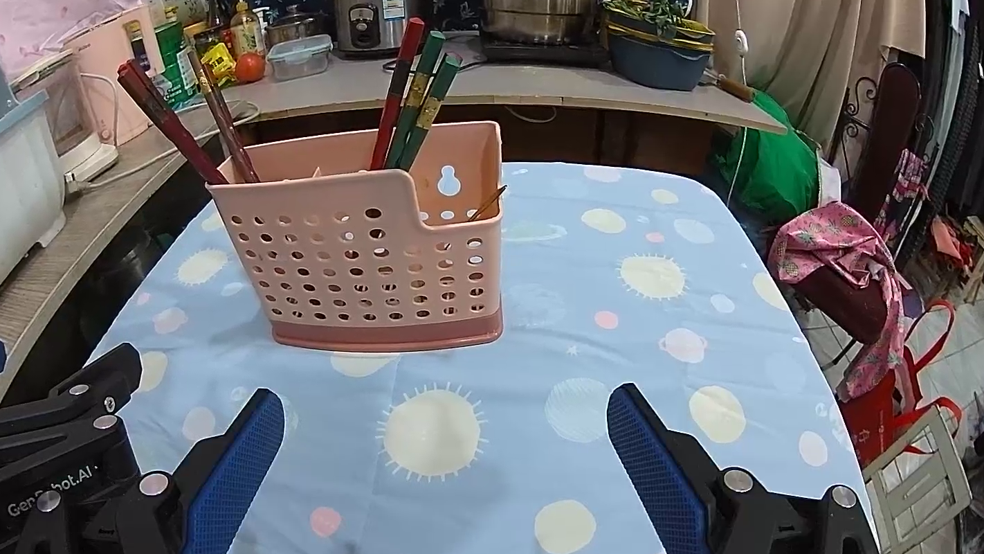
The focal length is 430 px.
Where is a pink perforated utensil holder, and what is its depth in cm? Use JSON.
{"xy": [358, 260], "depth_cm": 26.2}
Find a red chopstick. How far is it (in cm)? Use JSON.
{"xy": [411, 38], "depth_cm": 17.1}
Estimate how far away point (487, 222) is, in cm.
24.7
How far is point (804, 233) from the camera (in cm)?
72.7
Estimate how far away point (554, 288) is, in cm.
35.0
